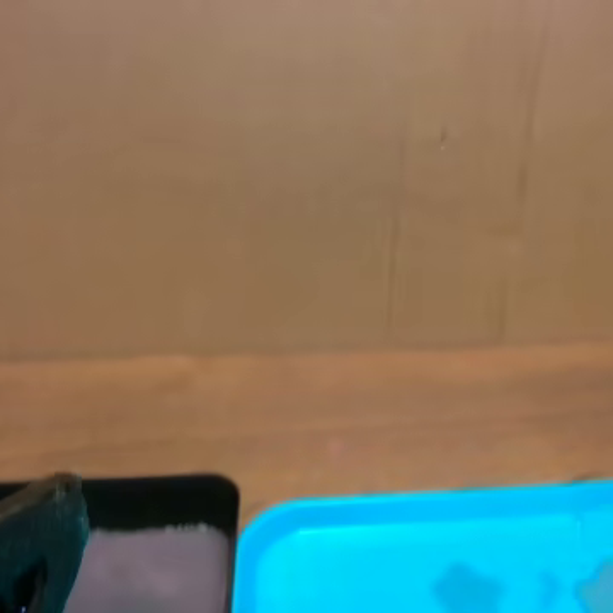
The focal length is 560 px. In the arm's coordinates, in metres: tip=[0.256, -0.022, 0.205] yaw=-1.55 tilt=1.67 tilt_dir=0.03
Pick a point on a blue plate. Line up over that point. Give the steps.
Blue plate: at (508, 550)
Where the gripper would land: below the picture
Offset right in the picture: about 0.112 m
Offset up in the picture: about 0.209 m
Picture right, in the arm's axes = (cos(yaw), sin(yaw)) = (cos(-1.55), sin(-1.55)) = (0.021, -1.000)
Picture up, in the arm's axes = (-sin(yaw), cos(yaw)) = (1.000, 0.021)
Move = offset right * picture right + offset up * picture up = 0.112 * (0.021, -1.000) + 0.209 * (1.000, 0.021) = (0.211, -0.108) m
Target = tip + move = (0.256, -0.022) + (0.211, -0.108) = (0.467, -0.130) m
Distance to move = sqrt(0.211^2 + (-0.108)^2) = 0.237 m
Already lined up (within 0.02 m)? 0.237 >= 0.02, so no
